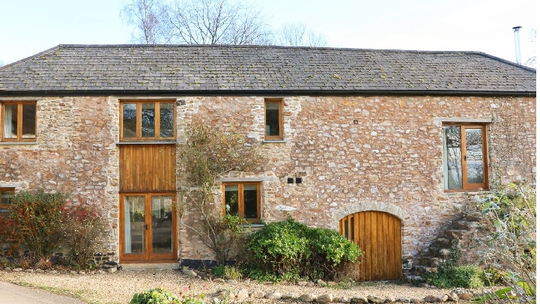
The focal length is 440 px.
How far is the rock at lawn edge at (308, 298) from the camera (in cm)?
841.4
